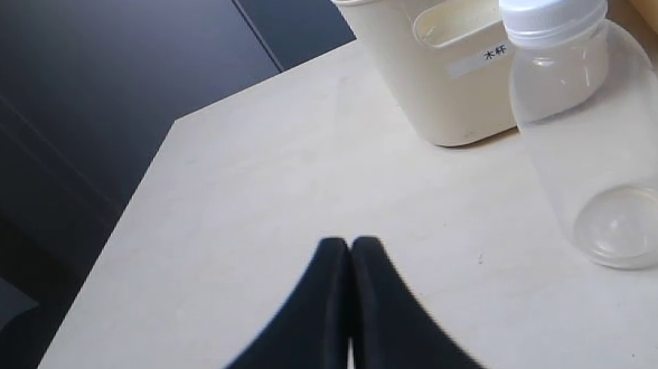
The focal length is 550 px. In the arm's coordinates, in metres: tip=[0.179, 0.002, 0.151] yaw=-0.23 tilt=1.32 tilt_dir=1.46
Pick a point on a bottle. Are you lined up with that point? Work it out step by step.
Bottle: at (591, 124)
Going straight down, the gripper lands: below the image
Error right in the image ≈ 0.079 m
Error up in the image ≈ 0.131 m
Image right, in the arm's axes = (cos(yaw), sin(yaw)) = (cos(-0.23), sin(-0.23)) = (0.974, -0.228)
Image up, in the arm's axes = (-sin(yaw), cos(yaw)) = (0.228, 0.974)
Move = error right × image right + error up × image up = 0.079 × (0.974, -0.228) + 0.131 × (0.228, 0.974) = (0.107, 0.110) m
Goal = tip + move = (0.179, 0.002) + (0.107, 0.110) = (0.286, 0.112) m
Distance to move = √(0.107² + 0.110²) = 0.153 m
Lined up (within 0.02 m)? 0.153 ≥ 0.02, so no
